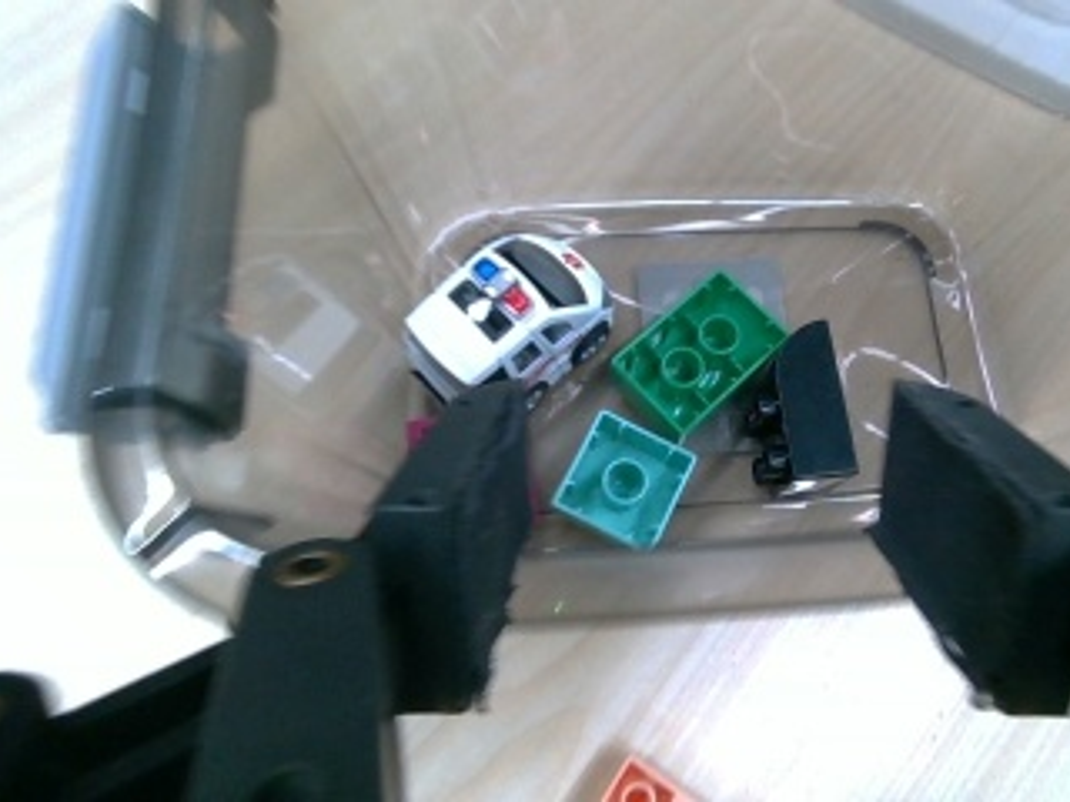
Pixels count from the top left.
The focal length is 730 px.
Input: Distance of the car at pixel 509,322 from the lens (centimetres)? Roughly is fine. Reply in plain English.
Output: The camera is separated from the car at pixel 509,322 by 21 centimetres.
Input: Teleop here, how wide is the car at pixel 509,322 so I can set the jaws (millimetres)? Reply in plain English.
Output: To fit around the car at pixel 509,322, the fingers should spread 63 millimetres.
